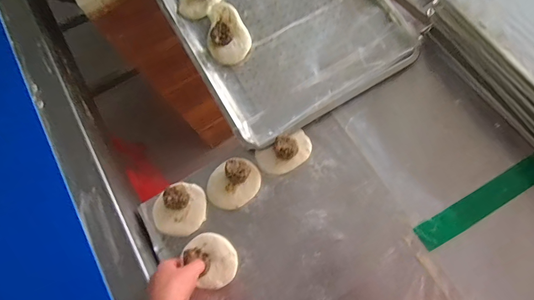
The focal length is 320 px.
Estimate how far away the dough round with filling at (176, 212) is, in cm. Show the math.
Edges: (180, 182), (180, 237)
Real size ≈ 9.3 cm
Apparent size = 237 − 182 = 55 px
Distance from the camera = focal length × real size ÷ apparent size = 320 × 9.3 ÷ 55 = 54.1 cm
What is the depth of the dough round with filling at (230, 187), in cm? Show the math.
Edges: (206, 184), (261, 184)
Real size ≈ 9.2 cm
Apparent size = 261 − 206 = 55 px
Distance from the camera = focal length × real size ÷ apparent size = 320 × 9.2 ÷ 55 = 53.5 cm
